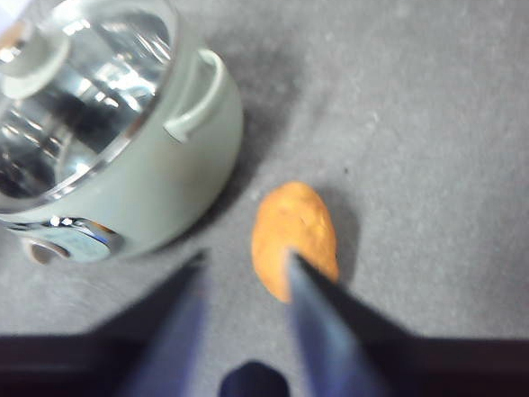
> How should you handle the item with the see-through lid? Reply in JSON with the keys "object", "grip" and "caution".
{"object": "pale electric pot with a glass lid", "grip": "hold it by the side handle, or lift the lid by its knob", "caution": "it may be hot, and the glass lid could break if dropped"}
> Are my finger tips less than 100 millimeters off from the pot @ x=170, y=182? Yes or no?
no
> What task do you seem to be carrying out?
I seem to be reaching down to pick up the orange object.
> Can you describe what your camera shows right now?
A rounded orange object lies on a grey surface near a pale electric pot with a glass lid, with my blurry gripper at the bottom of the view.
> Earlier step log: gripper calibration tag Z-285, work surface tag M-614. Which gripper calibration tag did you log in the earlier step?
The gripper calibration tag I logged was Z-285.
